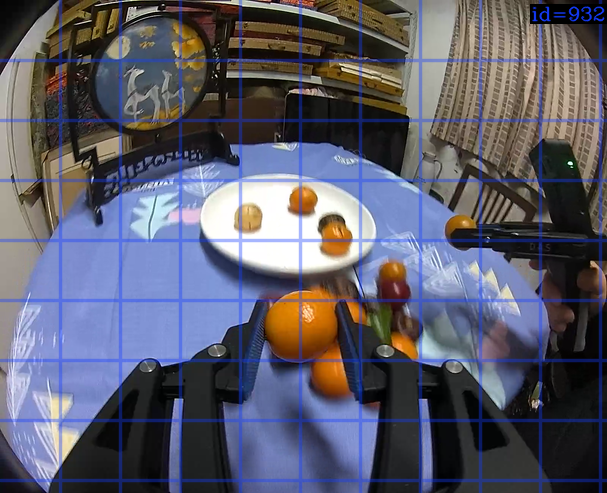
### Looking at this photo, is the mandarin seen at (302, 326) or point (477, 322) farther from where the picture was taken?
point (477, 322)

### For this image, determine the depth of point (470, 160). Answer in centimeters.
118.0

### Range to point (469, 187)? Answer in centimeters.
124.0

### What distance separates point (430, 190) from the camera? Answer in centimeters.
149.0

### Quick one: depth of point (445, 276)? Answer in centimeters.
31.0

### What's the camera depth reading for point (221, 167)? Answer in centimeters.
55.2

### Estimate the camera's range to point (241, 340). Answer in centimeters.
8.2

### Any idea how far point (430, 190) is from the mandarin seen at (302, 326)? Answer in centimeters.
175.4

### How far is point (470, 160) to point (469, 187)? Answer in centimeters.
19.0

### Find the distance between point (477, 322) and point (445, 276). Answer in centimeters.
9.3

